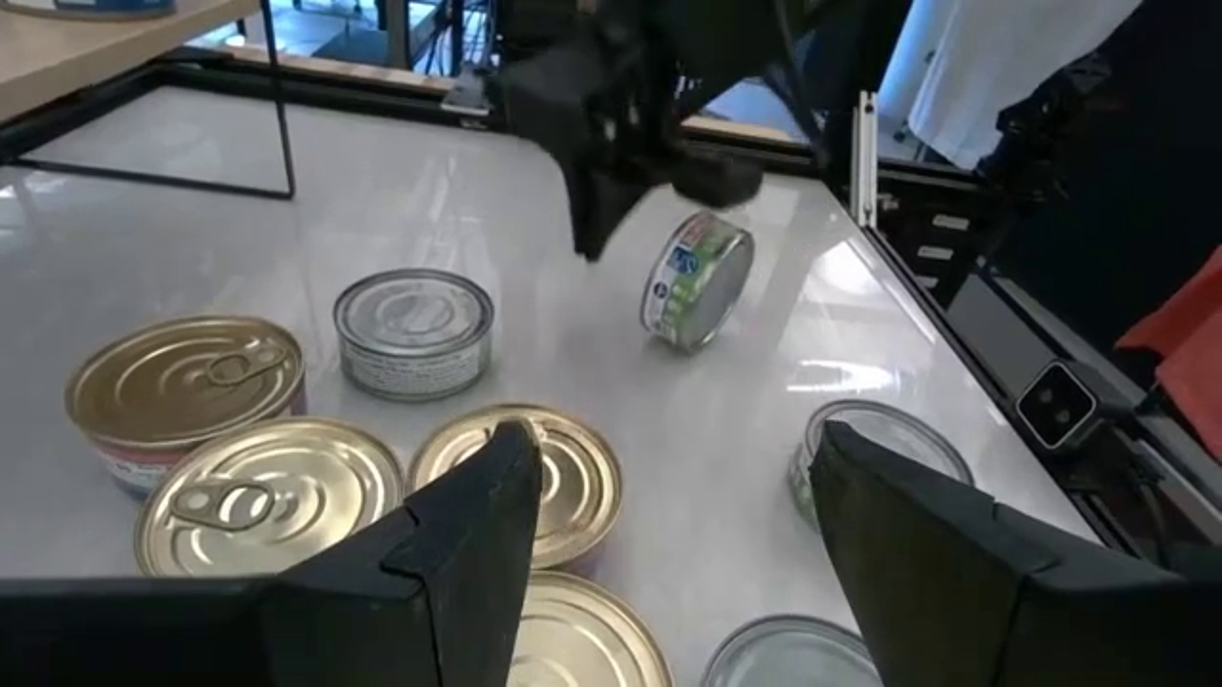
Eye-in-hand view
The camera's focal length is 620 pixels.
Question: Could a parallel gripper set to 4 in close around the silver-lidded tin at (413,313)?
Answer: yes

